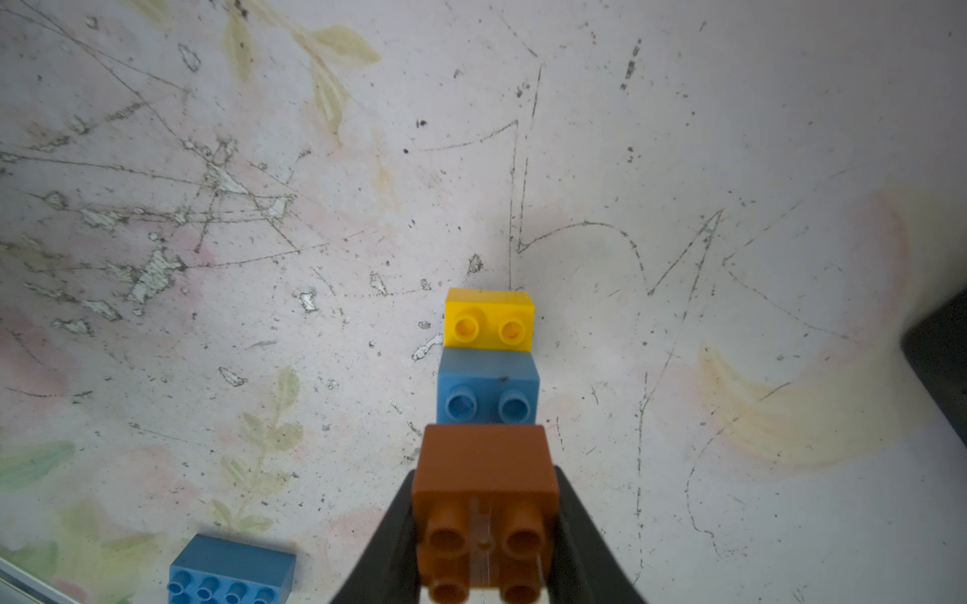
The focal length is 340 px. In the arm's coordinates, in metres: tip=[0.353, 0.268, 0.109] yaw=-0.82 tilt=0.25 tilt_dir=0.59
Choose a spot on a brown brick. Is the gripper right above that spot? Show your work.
Brown brick: at (483, 460)
Spot straight below the gripper: (480, 490)
Gap right in the picture: about -0.001 m
Gap up in the picture: about 0.018 m
Picture right, in the arm's axes = (cos(yaw), sin(yaw)) = (cos(-0.82), sin(-0.82)) = (0.682, -0.731)
Picture up, in the arm's axes = (-sin(yaw), cos(yaw)) = (0.731, 0.682)
Move = gap right * picture right + gap up * picture up = -0.001 * (0.682, -0.731) + 0.018 * (0.731, 0.682) = (0.012, 0.013) m
Goal = tip + move = (0.353, 0.268) + (0.012, 0.013) = (0.365, 0.281) m
Length of the move = sqrt(0.012^2 + 0.013^2) = 0.018 m
Lined up (within 0.02 m)? 0.018 < 0.02, so yes
